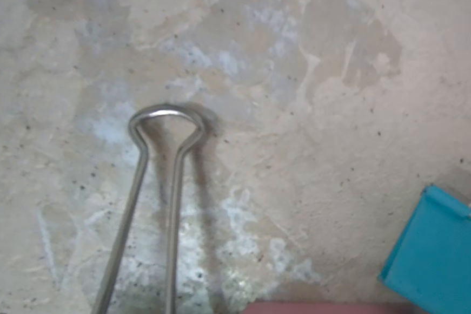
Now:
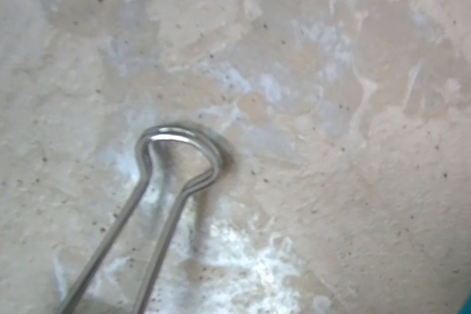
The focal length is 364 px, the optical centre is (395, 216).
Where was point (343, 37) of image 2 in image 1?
[289, 19]
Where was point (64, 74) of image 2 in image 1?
[43, 53]
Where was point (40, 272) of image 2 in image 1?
[26, 226]
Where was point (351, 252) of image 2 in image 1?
[302, 200]
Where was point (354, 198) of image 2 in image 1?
[303, 154]
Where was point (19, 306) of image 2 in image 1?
[6, 257]
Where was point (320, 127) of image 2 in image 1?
[272, 95]
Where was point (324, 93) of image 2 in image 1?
[274, 66]
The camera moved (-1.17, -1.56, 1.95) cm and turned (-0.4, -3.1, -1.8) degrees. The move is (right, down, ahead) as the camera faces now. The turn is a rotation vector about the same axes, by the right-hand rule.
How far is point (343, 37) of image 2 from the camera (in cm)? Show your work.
Match in image 1: (289, 19)
Lens distortion: small, but non-square pixels can throw off triangulation
Depth ≈ 9.8 cm
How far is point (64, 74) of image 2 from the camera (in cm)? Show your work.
Match in image 1: (43, 53)
Lens distortion: small, but non-square pixels can throw off triangulation
Depth ≈ 9.8 cm
